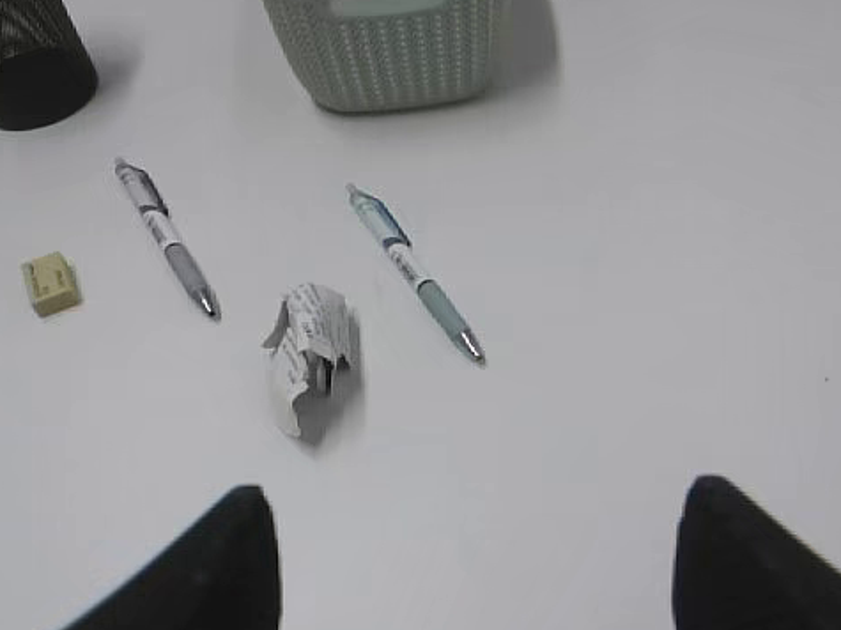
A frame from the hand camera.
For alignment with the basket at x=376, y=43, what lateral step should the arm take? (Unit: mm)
50 to the left
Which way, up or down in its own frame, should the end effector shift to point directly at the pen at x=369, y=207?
down
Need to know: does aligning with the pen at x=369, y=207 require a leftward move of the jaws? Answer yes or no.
yes
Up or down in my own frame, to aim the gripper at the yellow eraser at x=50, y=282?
down
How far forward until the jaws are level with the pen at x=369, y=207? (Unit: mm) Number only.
375
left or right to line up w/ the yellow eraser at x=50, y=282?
left
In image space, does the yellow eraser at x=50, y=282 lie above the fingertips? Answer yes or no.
yes
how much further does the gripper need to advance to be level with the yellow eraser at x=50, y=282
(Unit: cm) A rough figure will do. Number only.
34
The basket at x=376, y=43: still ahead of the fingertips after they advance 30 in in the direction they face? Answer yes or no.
no
